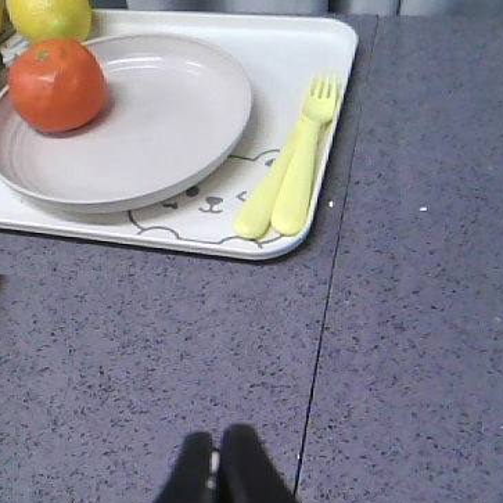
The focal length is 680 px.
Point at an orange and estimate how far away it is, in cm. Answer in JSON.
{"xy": [58, 92], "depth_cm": 49.1}
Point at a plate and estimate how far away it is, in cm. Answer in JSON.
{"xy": [172, 119], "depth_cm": 53.3}
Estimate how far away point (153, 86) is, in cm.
56.4
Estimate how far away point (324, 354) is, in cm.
38.3
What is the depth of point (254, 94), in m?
0.545
